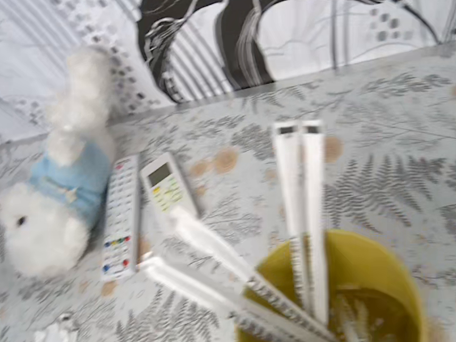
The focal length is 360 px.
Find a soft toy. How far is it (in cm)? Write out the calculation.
Location: (50, 208)
Edge pixels: (18, 271), (111, 85)
Size in pixels = sqrt((111 - 18)^2 + (271 - 85)^2) = 208 px
True size: about 27.1 cm
Depth = focal length * true size / size in pixels = 360 * 27.1 / 208 = 46.9 cm
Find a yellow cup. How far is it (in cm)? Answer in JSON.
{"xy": [376, 277], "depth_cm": 26.4}
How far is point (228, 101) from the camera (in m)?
0.562
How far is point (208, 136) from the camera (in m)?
0.542
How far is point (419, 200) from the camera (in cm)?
39.0
